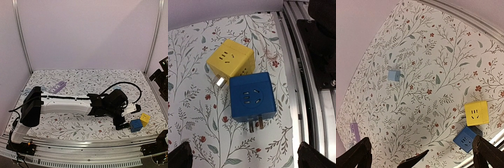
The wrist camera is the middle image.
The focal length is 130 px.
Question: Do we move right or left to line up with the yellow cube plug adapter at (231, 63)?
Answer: left

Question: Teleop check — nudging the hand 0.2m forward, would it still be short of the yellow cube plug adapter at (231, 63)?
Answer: nope

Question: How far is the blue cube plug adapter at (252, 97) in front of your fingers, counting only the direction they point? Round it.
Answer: approx. 3in

